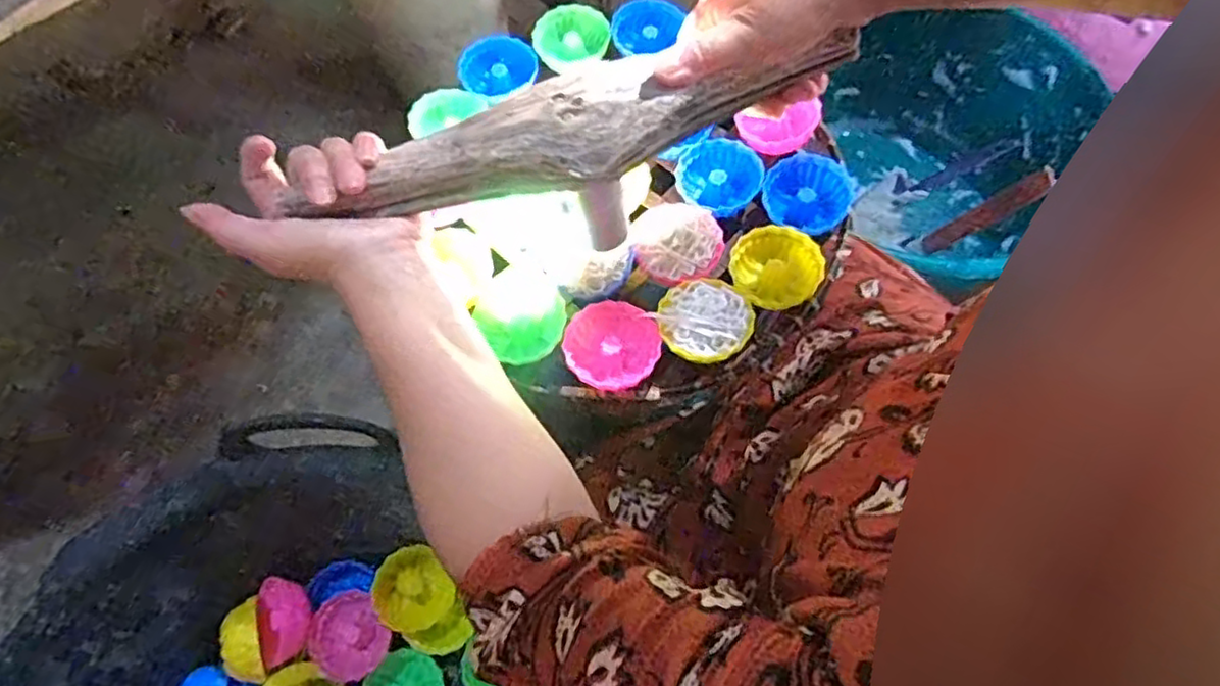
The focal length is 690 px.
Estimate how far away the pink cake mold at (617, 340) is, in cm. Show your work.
Edges: (561, 345), (662, 345)
True span ~ 6.7 cm
Apparent span = 662 - 561 = 101 px
Depth = focal length * true span / apparent span = 690 * 6.7 / 101 = 45.8 cm
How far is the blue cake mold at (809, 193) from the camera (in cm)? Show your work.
Edges: (760, 193), (857, 193)
True span ~ 7.1 cm
Apparent span = 857 - 760 = 97 px
Depth = focal length * true span / apparent span = 690 * 7.1 / 97 = 50.5 cm
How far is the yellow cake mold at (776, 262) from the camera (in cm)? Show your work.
Edges: (728, 267), (825, 267)
True span ~ 6.8 cm
Apparent span = 825 - 728 = 97 px
Depth = focal length * true span / apparent span = 690 * 6.8 / 97 = 48.4 cm
